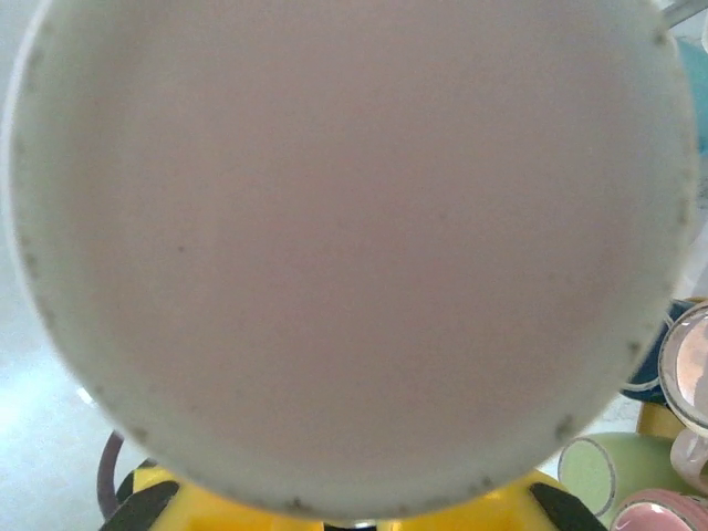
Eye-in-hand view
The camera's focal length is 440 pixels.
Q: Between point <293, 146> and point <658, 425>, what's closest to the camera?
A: point <293, 146>
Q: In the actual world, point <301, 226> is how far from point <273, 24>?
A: 0.027m
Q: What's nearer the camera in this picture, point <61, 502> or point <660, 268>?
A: point <660, 268>
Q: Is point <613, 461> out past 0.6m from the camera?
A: no
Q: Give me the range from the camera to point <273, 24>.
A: 0.058m
